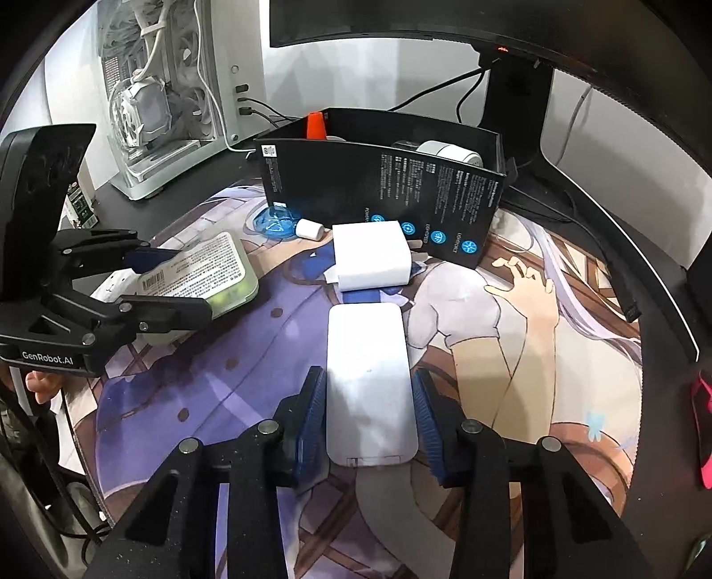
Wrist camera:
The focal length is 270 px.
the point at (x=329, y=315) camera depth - 6 inches
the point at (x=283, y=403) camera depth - 4 inches
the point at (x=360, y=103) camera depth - 22 inches
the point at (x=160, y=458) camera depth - 4 inches
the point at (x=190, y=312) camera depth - 5 inches
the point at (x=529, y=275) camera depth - 7 inches
